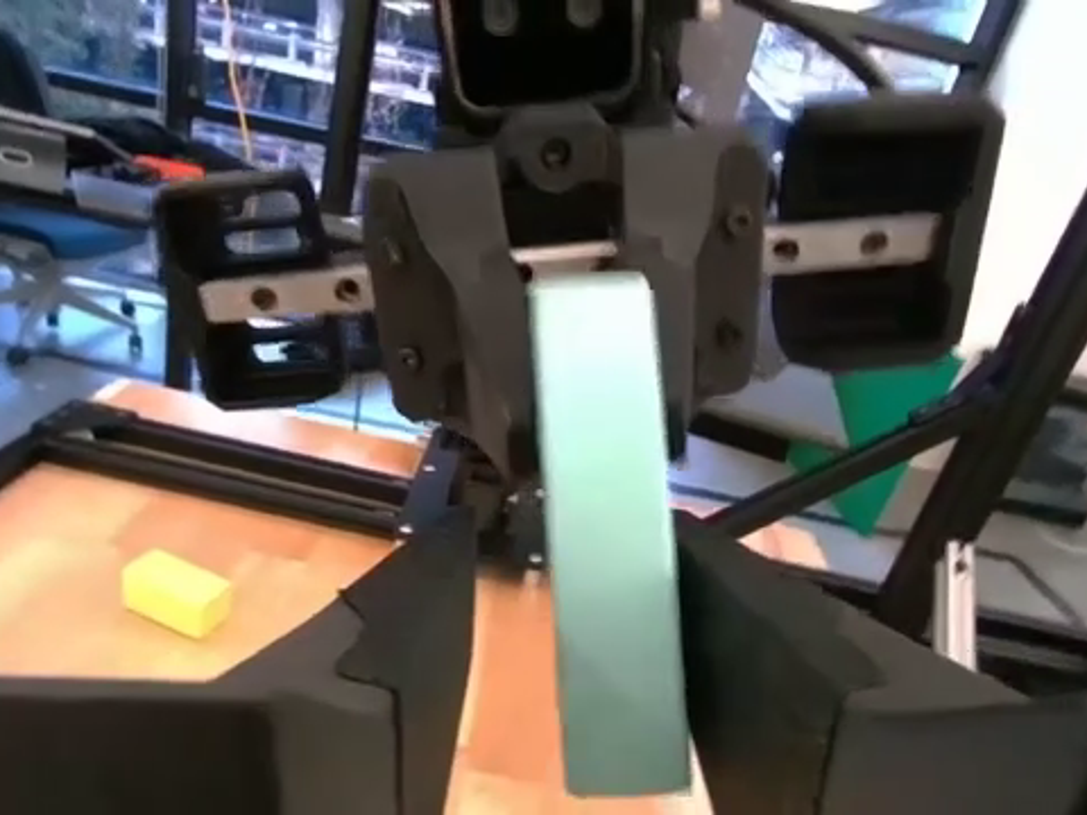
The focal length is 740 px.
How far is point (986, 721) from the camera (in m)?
0.043
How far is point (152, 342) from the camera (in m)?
2.920
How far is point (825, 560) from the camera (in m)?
0.710
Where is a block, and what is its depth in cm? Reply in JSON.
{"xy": [175, 592], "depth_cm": 46.5}
